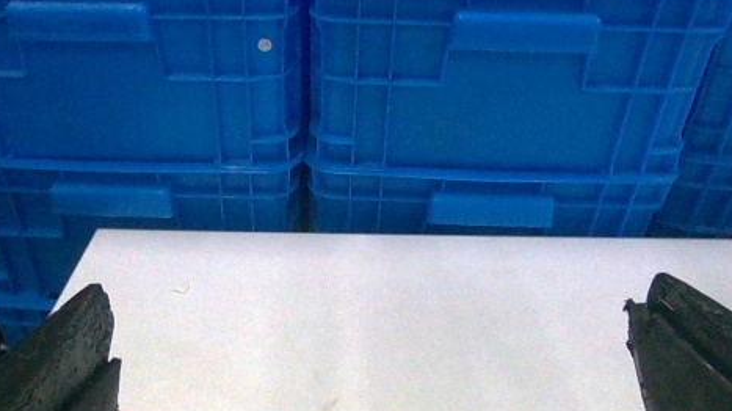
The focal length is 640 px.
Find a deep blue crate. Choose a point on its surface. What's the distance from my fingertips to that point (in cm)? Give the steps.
Where the fingertips would meet: at (378, 309), depth ≈ 10.0 cm
Deep blue crate: at (467, 71), depth ≈ 47.6 cm
Forward = object depth − fingertip depth = 47.6 − 10.0 = 37.6 cm
Right of the fingertips ≈ 10.0 cm
Down from the fingertips ≈ -9.4 cm
Total distance = √(forward² + right² + down²) = √(37.6² + 10.0² + (-9.4)²) = 40.0 cm
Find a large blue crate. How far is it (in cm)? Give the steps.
Location: (391, 201)
Opposite edges: (312, 195), (655, 210)
Apparent size = √((655 − 312)² + (210 − 195)²) = 343 px
Real size ≈ 29.3 cm
Depth = focal length × real size ÷ apparent size = 640 × 29.3 ÷ 343 = 54.7 cm
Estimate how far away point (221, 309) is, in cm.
45.7
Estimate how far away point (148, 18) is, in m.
0.443
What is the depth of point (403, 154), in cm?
51.8
